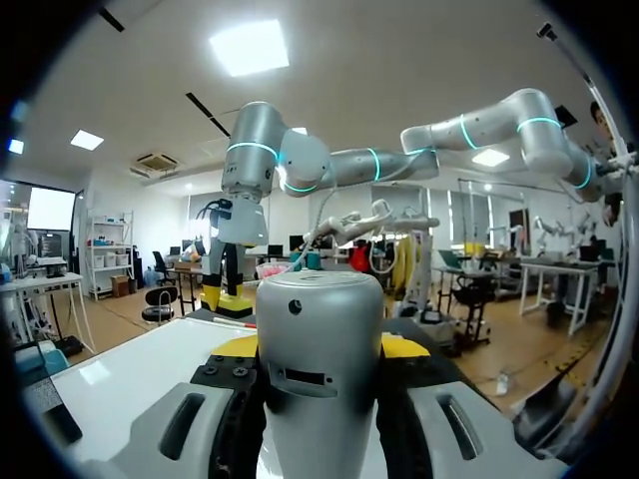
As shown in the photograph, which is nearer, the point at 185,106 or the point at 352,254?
the point at 185,106

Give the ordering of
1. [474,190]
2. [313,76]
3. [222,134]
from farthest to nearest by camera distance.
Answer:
[474,190], [222,134], [313,76]

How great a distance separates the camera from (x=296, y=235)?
16.256 ft

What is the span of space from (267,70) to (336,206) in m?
3.774

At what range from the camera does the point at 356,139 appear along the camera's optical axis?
3032 mm

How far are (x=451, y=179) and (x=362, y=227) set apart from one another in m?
4.094

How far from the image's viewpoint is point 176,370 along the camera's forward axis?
24.3cm

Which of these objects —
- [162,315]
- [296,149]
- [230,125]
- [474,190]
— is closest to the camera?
[296,149]

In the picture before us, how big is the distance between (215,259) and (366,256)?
156.59 inches

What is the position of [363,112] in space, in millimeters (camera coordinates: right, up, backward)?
(502, 1713, -2263)

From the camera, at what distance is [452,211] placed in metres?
4.639

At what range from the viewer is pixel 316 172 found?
1.295ft

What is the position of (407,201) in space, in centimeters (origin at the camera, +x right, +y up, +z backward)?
(209.9, 115.2, -495.0)

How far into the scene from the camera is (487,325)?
1829 mm

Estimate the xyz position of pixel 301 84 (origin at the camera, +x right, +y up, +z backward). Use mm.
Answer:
(-244, 1698, -1718)

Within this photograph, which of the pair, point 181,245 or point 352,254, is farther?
point 181,245

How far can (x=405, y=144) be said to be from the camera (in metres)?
0.532

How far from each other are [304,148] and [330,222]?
1.089 meters

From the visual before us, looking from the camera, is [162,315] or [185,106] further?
[185,106]

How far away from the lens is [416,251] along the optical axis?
200.0cm

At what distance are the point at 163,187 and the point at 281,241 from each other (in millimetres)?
3454

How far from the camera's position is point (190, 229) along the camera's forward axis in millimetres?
4889

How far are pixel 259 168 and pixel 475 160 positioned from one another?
4368mm
